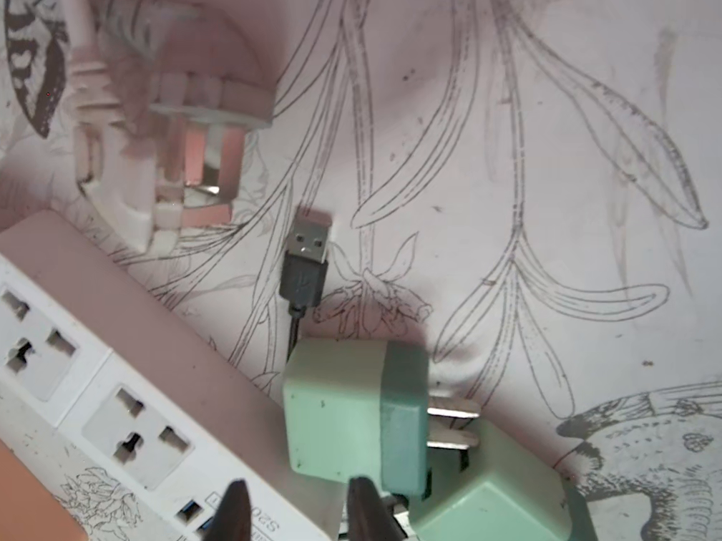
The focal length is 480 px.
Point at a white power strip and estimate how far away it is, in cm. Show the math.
Pixel: (54, 321)
Edges: (100, 464), (204, 341)
Size in pixels = √((204 - 100)² + (464 - 341)²) = 161 px
Physical size ≈ 5.7 cm
Distance = focal length · physical size / size in pixels = 480 · 5.7 / 161 = 17.0 cm
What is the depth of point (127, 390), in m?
0.164
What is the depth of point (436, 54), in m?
0.133
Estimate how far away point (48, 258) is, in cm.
16.6
